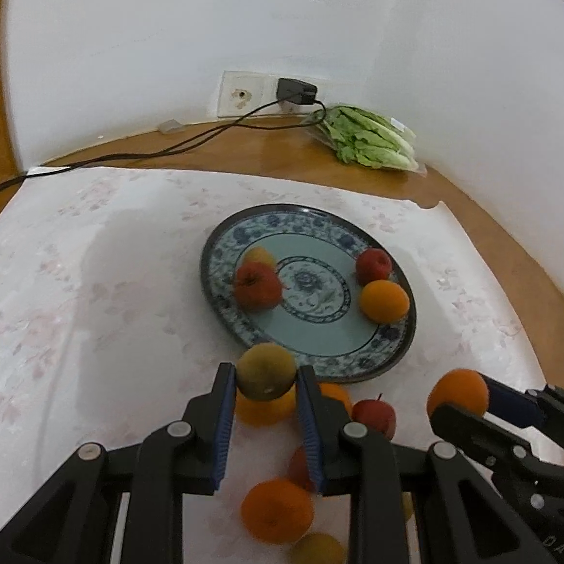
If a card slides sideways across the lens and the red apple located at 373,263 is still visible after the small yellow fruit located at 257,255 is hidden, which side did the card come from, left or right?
left
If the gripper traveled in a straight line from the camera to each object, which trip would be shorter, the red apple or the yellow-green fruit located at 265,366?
the yellow-green fruit
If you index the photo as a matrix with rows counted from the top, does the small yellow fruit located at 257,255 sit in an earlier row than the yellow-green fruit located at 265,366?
yes
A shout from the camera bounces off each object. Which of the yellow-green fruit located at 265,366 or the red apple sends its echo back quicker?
the yellow-green fruit
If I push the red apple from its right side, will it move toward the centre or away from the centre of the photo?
toward the centre
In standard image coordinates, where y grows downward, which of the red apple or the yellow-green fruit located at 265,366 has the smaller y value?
the red apple
